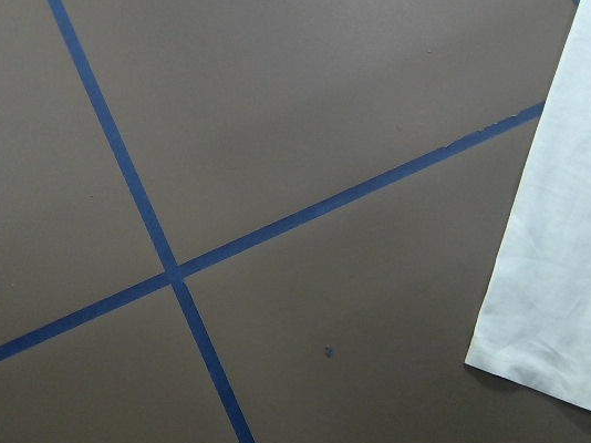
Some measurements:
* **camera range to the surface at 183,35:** 0.40m.
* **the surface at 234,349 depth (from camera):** 0.37m.
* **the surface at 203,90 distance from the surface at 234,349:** 0.20m.
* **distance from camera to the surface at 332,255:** 0.39m.
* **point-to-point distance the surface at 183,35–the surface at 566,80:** 0.31m.
